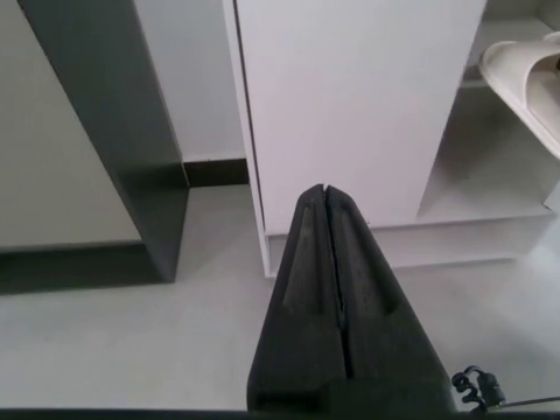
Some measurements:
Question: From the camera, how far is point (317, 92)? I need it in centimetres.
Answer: 32.5 cm.

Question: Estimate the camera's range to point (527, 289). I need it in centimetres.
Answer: 51.8 cm.

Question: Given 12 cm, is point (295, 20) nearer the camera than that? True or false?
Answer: False.

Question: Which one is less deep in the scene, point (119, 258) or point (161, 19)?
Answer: Point (161, 19).

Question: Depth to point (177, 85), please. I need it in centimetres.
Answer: 54.8 cm.

